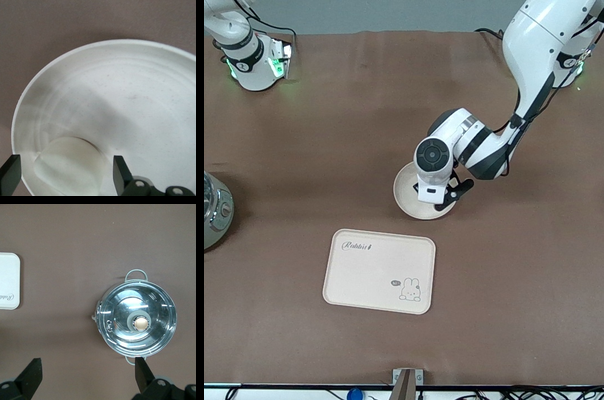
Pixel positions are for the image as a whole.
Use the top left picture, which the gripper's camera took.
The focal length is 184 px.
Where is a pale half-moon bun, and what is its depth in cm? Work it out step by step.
Location: (69, 165)
Edges: (44, 148), (101, 184)
Size in the image = √((101 - 44)² + (184 - 148)²) = 67 px
Physical size ≈ 6.1 cm
Depth = focal length × physical size / size in the image = 184 × 6.1 / 67 = 16.8 cm
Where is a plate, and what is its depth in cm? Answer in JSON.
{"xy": [138, 101], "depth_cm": 15.5}
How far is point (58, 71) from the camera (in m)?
0.150
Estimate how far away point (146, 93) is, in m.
0.151
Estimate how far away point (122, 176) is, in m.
0.120
